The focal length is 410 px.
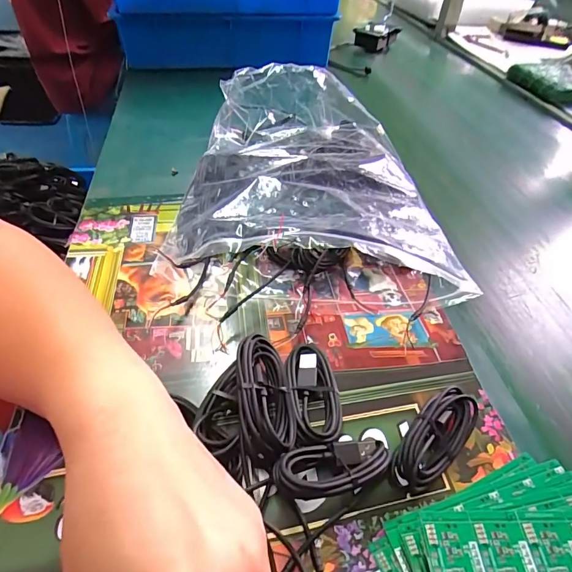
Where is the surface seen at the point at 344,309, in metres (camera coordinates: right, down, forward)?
(0.050, 0.020, 0.348)

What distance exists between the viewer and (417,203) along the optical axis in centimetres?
40.4

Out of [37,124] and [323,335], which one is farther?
[37,124]

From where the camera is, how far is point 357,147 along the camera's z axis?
45.2cm

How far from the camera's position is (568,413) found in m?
0.297

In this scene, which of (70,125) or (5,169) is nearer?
(5,169)

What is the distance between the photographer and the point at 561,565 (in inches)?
7.63

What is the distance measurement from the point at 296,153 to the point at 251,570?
0.361 m

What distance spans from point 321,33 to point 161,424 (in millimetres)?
803

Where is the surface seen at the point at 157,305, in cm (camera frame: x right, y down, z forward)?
(-10.8, 1.6, 34.3)

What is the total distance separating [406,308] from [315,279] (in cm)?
8.5

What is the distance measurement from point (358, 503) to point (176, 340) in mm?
174

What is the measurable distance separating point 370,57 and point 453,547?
0.985 meters

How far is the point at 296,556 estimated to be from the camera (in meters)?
0.215

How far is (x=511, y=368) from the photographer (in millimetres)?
324

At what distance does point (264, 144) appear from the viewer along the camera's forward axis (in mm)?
446

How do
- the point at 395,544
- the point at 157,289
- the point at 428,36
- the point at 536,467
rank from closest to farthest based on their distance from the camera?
the point at 395,544, the point at 536,467, the point at 157,289, the point at 428,36

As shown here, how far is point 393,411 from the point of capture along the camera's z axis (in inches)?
11.16

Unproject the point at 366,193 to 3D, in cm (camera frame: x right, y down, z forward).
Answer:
(7.8, -8.9, 39.4)

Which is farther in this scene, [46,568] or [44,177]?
[44,177]

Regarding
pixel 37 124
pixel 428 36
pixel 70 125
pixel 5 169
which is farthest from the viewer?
pixel 37 124

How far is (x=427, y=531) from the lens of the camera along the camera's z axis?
20.2cm

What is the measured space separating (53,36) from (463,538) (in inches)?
51.70
